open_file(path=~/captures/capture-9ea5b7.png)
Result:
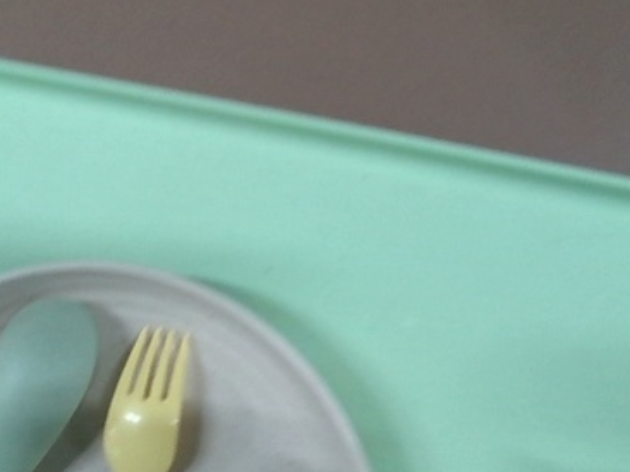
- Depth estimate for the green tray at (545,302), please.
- ~0.235 m
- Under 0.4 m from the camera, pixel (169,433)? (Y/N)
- Y
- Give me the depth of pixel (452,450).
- ~0.233 m
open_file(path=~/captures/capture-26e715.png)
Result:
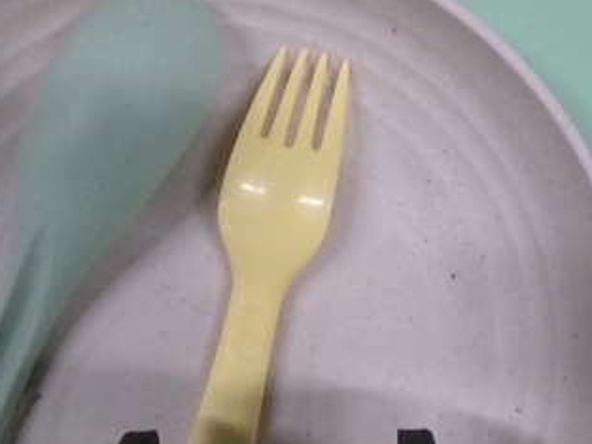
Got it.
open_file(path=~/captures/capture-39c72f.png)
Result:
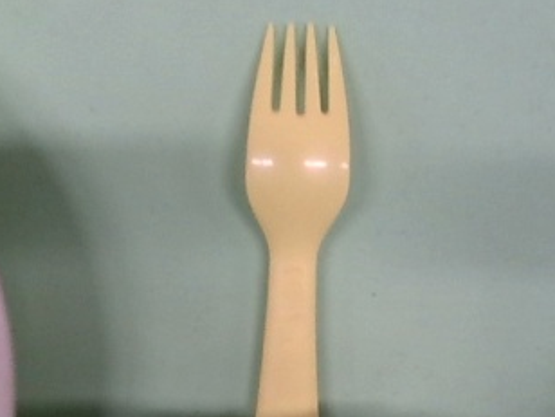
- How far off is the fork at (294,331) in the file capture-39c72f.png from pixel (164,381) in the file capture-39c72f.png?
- ~0.038 m
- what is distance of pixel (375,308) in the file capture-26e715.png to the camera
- ~0.181 m
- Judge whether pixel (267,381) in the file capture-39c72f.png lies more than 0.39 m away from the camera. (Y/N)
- N
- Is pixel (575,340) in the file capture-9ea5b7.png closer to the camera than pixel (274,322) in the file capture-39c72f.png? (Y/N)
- N
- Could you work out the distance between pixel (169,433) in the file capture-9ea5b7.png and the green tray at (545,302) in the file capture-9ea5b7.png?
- ~0.138 m
